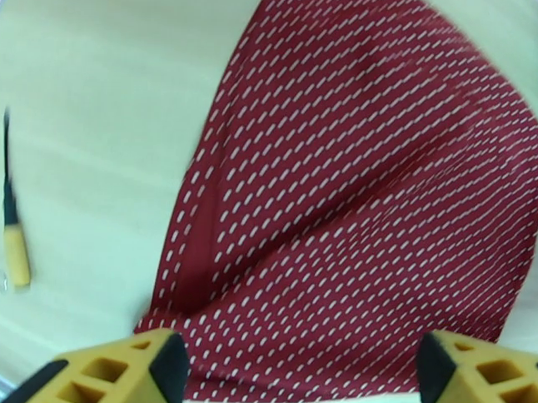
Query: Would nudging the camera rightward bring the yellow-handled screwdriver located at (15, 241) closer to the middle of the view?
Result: no
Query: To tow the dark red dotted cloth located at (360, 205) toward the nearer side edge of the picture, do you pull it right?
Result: yes
